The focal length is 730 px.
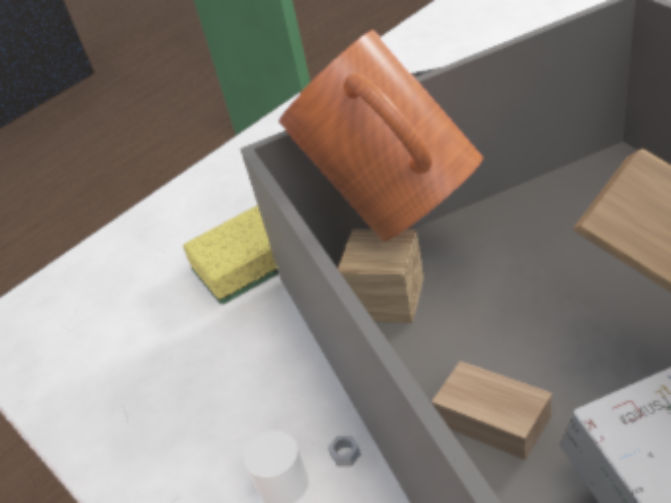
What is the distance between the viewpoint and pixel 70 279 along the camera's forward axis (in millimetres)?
621

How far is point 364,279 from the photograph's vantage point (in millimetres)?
483

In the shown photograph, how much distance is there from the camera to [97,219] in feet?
6.788

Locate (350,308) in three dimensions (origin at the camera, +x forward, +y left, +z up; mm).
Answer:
(351, -6, -28)

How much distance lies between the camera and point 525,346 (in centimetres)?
46.7

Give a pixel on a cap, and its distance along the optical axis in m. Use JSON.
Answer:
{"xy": [277, 468], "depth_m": 0.393}

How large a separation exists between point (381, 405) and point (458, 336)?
0.135m

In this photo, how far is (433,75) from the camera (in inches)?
20.19

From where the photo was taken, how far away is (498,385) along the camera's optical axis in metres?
0.422

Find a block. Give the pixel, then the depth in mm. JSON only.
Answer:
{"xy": [494, 409], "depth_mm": 409}

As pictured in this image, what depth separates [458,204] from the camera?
0.584 meters

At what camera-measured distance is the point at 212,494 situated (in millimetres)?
423

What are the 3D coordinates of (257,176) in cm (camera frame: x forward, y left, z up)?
(46.3, 5.0, 4.7)
